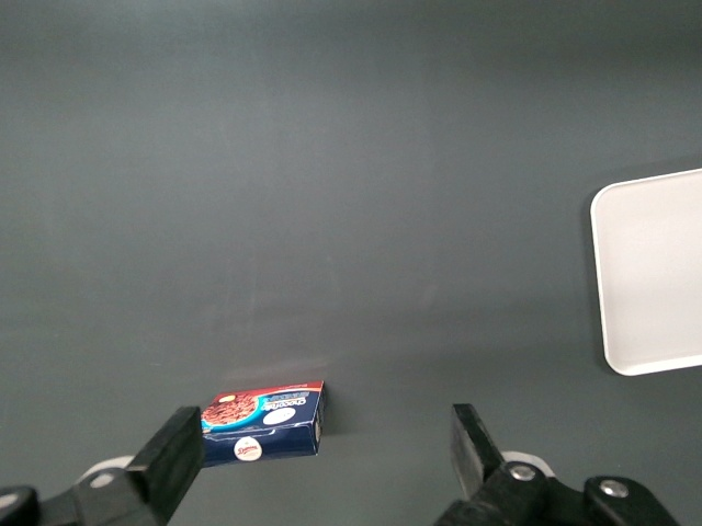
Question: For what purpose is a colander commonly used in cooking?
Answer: A colander is commonly used to drain liquid from foods such as cooked pasta or washed vegetables.

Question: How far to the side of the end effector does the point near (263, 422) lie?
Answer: Roughly 0.083 m to the left for the point near (263, 422).

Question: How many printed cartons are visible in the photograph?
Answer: There is one printed carton visible.

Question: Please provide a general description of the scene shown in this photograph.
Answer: The photograph shows a plain dark grey surface viewed from above, with the black jaws of a gripper entering from the bottom edge. A small printed carton in dark blue and red lies near the left jaw. A white tray-like object with rounded corners is partly visible at the right edge.

